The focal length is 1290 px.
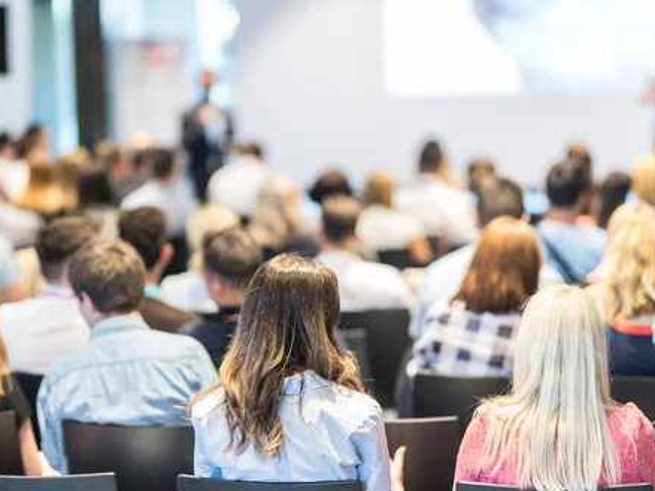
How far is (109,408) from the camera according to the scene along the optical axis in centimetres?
350

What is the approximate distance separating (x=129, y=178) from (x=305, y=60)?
9.83 feet

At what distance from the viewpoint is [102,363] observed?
11.5ft

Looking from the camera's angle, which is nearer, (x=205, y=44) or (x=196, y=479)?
(x=196, y=479)

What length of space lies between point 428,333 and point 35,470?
4.17ft

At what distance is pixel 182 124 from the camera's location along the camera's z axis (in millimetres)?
11713

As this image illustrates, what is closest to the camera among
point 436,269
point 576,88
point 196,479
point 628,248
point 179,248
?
point 196,479

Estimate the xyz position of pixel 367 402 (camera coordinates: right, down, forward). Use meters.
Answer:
(0.08, 0.33, 2.70)

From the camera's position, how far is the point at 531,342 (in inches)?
105

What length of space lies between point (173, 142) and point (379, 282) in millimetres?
10442

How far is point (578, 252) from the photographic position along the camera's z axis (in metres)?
5.48

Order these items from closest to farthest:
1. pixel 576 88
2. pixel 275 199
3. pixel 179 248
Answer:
pixel 275 199
pixel 179 248
pixel 576 88

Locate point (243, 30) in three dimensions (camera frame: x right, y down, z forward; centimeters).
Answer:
(-79, -204, 1223)

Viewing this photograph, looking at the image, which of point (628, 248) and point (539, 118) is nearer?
point (628, 248)

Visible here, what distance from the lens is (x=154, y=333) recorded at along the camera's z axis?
11.8 ft

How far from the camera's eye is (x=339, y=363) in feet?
9.01

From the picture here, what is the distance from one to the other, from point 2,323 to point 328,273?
188cm

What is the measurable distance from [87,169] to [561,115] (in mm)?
5355

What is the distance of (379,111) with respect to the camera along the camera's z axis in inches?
469

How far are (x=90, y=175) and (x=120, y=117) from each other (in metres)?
8.53

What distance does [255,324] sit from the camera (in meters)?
2.73

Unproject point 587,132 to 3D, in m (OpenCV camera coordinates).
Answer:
(2.29, -1.00, 11.32)

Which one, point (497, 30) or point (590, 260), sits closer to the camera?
point (590, 260)
